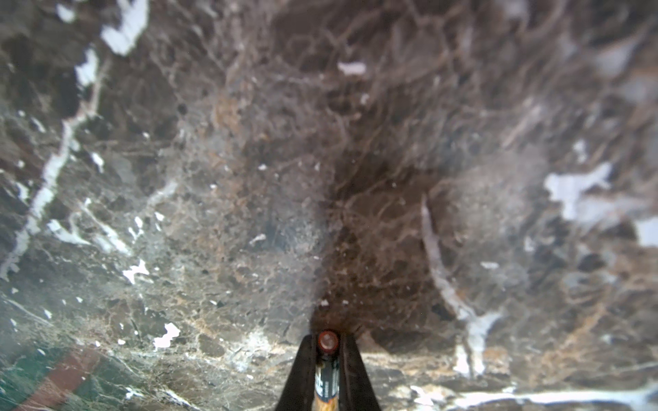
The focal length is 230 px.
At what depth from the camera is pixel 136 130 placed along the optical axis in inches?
2.93

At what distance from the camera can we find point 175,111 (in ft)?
0.224

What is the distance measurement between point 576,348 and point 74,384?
34.1 cm

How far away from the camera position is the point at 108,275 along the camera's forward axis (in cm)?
11.4

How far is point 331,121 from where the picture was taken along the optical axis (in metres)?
0.060

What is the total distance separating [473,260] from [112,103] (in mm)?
119

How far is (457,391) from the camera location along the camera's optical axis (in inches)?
3.70

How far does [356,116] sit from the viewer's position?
5.8 centimetres

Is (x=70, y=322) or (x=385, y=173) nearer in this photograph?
(x=385, y=173)

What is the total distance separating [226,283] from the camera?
0.318ft

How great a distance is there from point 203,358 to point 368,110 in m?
0.146

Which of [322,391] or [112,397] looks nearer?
[322,391]

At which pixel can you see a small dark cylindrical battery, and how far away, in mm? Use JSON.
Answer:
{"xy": [327, 377], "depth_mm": 94}

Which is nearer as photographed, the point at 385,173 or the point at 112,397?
the point at 385,173

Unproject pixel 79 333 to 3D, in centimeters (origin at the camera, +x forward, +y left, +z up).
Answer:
(15.2, 16.3, -7.5)

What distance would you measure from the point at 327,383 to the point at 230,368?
0.209ft

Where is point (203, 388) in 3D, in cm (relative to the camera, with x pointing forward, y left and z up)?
(14.5, 7.7, -10.4)

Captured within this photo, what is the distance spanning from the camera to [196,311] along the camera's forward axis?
0.111 meters
